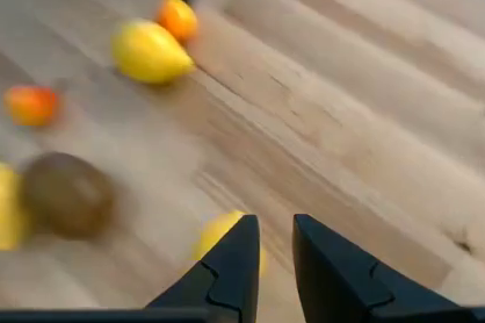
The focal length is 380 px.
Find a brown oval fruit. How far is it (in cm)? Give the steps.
Location: (66, 186)
Edges: (22, 173), (109, 217)
Size in the image = √((109 − 22)² + (217 − 173)²) = 97 px
Actual size ≈ 6.5 cm
Depth = focal length × actual size ÷ size in the image = 380 × 6.5 ÷ 97 = 25.5 cm
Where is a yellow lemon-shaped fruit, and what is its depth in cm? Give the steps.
Location: (151, 57)
Edges: (124, 27), (169, 80)
Size in the image = √((169 − 124)² + (80 − 27)²) = 70 px
Actual size ≈ 4.9 cm
Depth = focal length × actual size ÷ size in the image = 380 × 4.9 ÷ 70 = 26.6 cm
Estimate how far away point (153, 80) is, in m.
0.277
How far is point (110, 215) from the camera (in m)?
0.256
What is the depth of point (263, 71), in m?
0.284
